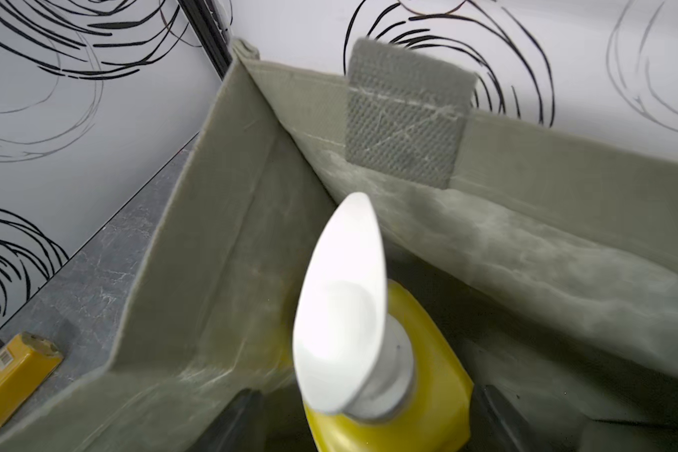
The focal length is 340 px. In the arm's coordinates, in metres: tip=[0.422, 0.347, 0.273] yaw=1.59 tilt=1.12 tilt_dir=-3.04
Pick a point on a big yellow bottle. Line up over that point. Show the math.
Big yellow bottle: pixel (417, 392)
Going straight down, the gripper lands at: (368, 402)
Error right in the image: about 0.013 m
Error up in the image: about 0.010 m
Image right, in the arm's axes = (cos(yaw), sin(yaw)) = (cos(1.59), sin(1.59)) = (-0.019, 1.000)
Image up, in the arm's axes = (-sin(yaw), cos(yaw)) = (-1.000, -0.019)
Move = error right * image right + error up * image up = 0.013 * (-0.019, 1.000) + 0.010 * (-1.000, -0.019) = (-0.010, 0.013) m
Goal = tip + move = (0.422, 0.347) + (-0.010, 0.013) = (0.412, 0.360) m
Distance to move = sqrt((-0.010)^2 + 0.013^2) = 0.016 m
Already lined up (within 0.02 m)? 0.016 < 0.02, so yes
